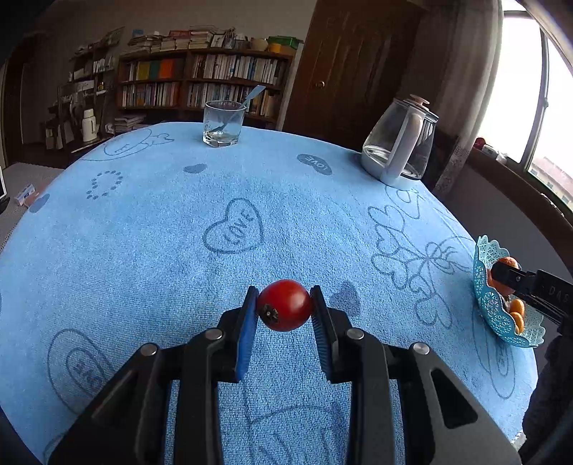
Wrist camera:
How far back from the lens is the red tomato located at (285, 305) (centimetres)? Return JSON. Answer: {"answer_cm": 10.4}
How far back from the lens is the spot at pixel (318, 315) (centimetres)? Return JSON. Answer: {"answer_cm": 9.3}
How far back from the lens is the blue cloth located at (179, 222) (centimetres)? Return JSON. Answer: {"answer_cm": 19.8}
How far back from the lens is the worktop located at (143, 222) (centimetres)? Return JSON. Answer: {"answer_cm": 18.4}
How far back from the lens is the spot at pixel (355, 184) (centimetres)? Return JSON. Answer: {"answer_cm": 35.6}
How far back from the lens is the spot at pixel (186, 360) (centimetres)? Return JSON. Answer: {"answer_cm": 6.0}
